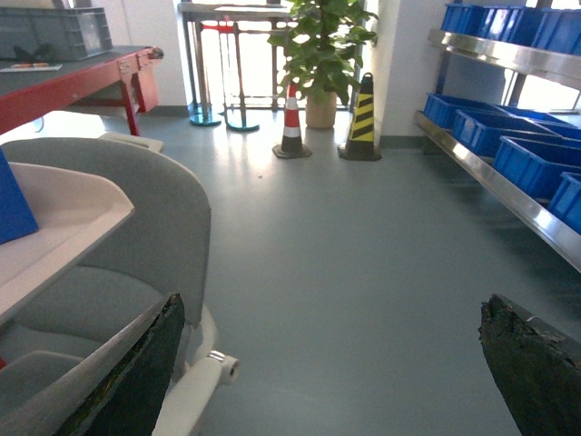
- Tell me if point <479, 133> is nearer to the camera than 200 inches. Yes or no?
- Yes.
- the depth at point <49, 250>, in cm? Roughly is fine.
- Approximately 28 centimetres.
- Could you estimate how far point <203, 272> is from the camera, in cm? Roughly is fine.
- Approximately 57 centimetres.
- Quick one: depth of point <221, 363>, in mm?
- Approximately 532 millimetres.
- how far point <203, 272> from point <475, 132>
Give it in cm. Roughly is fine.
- Approximately 190 centimetres.
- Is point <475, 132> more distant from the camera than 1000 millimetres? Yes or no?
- Yes.
